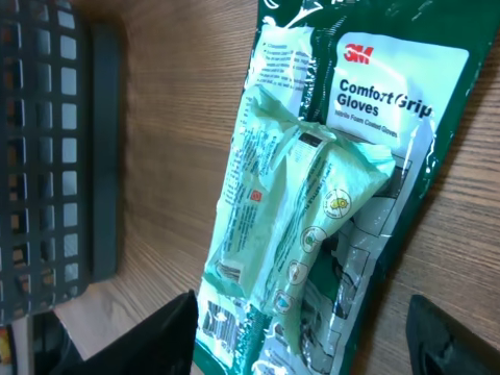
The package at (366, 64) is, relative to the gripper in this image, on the right.
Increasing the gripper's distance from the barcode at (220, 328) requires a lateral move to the right.
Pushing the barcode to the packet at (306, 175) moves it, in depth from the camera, closer
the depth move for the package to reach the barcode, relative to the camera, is farther
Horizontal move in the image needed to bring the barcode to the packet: right.
